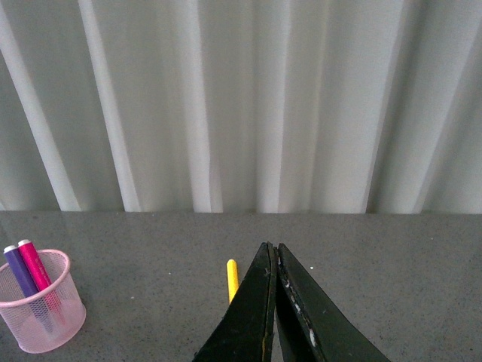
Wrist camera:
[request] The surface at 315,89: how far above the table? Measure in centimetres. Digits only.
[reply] 25.2
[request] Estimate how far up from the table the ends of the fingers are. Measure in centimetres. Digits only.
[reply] 29.0
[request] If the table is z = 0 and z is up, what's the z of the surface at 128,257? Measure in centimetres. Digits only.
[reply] 0.0
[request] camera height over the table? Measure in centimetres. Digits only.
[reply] 35.7
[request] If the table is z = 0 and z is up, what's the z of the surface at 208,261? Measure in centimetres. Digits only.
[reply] 0.0
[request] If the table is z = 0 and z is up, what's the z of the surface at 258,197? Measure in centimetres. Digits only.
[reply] 2.6
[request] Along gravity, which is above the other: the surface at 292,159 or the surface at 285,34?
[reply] surface at 285,34
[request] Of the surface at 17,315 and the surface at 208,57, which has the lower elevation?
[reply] surface at 17,315
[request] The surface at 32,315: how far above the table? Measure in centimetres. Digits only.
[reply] 7.0
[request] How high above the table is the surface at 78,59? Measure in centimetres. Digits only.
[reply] 30.9
